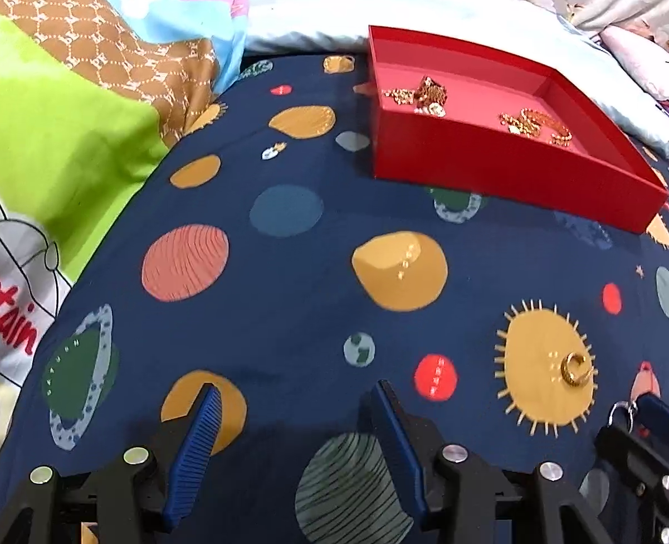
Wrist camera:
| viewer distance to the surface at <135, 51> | 0.25 metres |
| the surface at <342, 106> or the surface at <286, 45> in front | The surface at <342, 106> |
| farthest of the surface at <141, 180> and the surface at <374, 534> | The surface at <141, 180> |
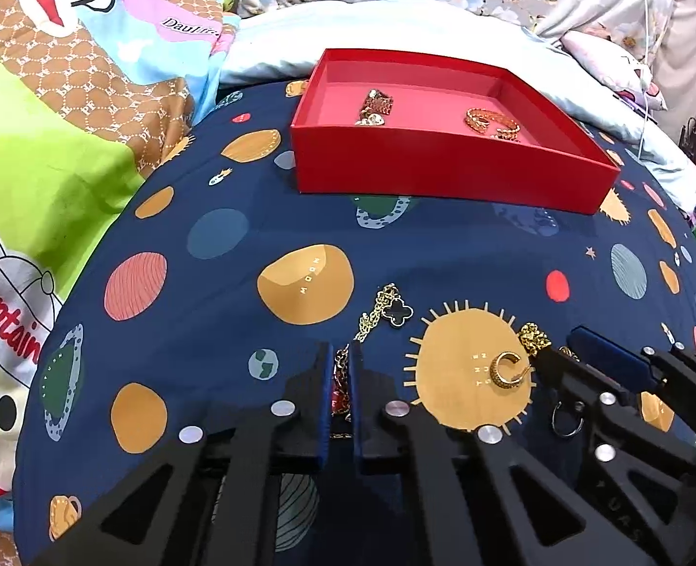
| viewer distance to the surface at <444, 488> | 0.05 metres |
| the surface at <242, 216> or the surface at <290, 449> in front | The surface at <290, 449> |
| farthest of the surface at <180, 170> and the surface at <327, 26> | The surface at <327, 26> |
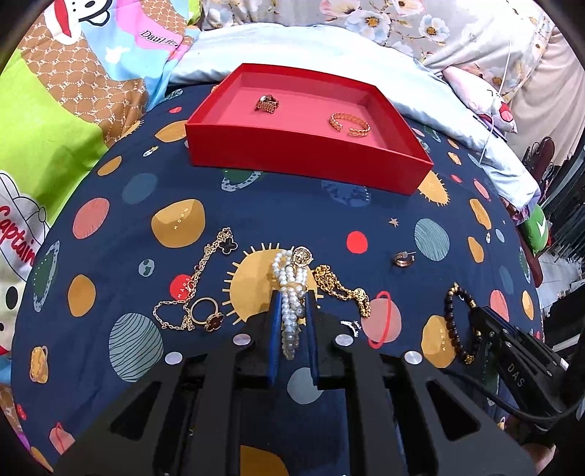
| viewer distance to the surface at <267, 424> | 0.10 metres |
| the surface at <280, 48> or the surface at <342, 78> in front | The surface at <342, 78> |
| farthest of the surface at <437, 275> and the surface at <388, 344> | The surface at <437, 275> |
